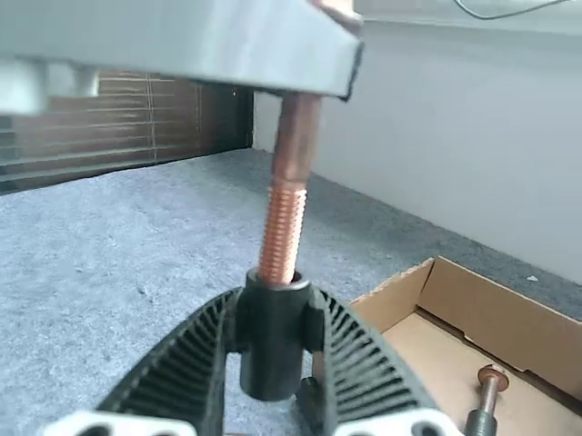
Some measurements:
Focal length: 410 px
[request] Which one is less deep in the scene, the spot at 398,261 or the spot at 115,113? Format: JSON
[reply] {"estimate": "spot at 398,261"}
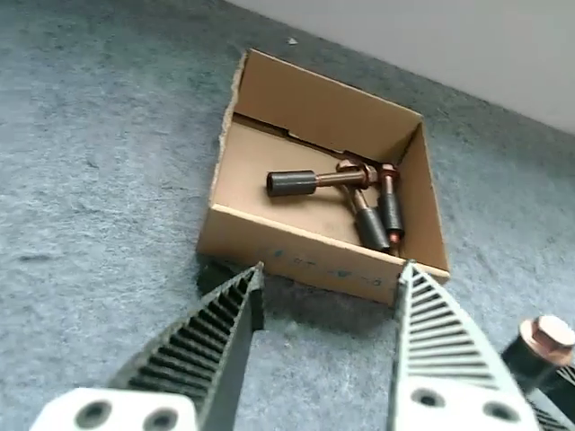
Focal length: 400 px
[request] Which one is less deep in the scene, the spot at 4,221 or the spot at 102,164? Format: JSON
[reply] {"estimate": "spot at 4,221"}
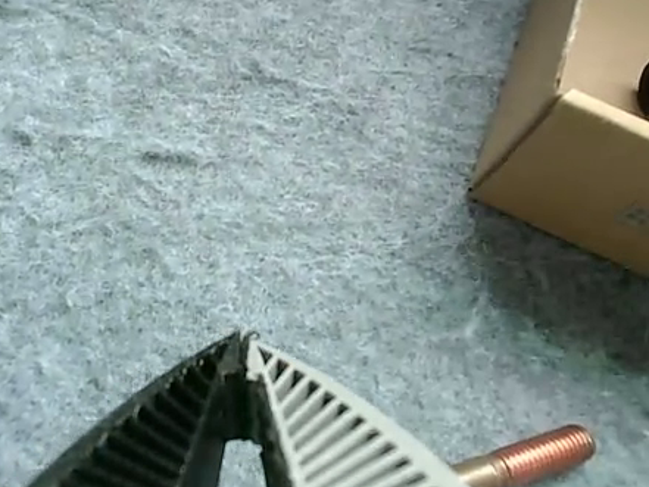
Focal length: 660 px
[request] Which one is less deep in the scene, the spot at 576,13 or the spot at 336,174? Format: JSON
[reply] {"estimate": "spot at 576,13"}
